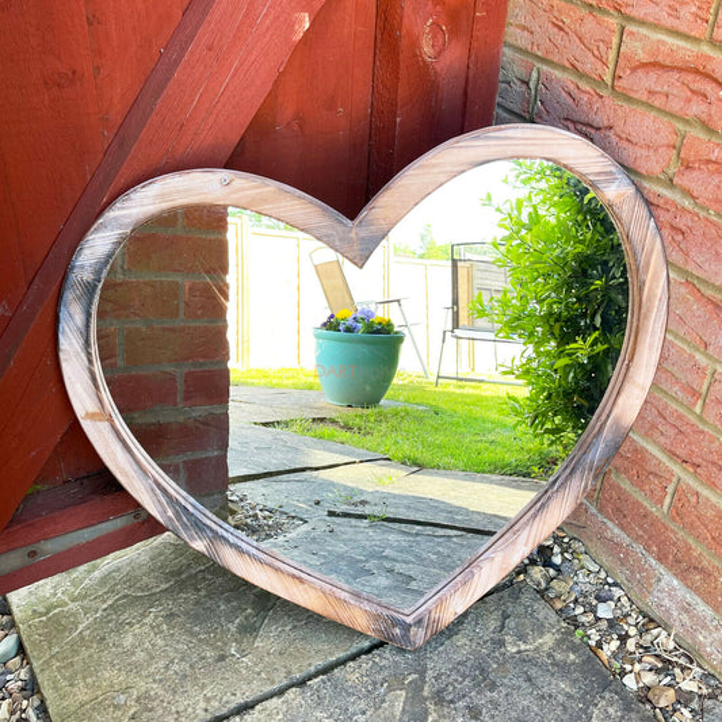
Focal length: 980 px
longest dimension the mirror glass seen at (354, 463)
I need it in centimetres. -> 55.9 centimeters
Quick check: width of the wooden mirror frame seen at (356, 249) in centimetres? -> 64.3 centimeters
Do you know how wide the heart-shaped mirror seen at (339, 480) is in centimetres? -> 62.4 centimeters
